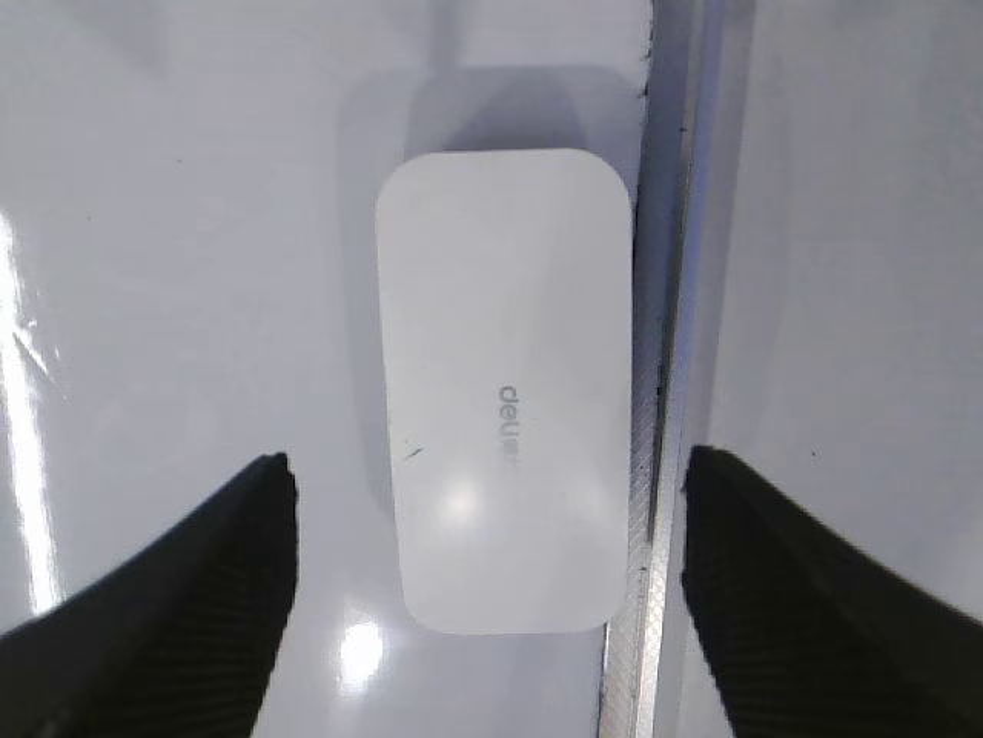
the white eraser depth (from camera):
17.3 cm
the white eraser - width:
5.8 cm
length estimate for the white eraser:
12.6 cm
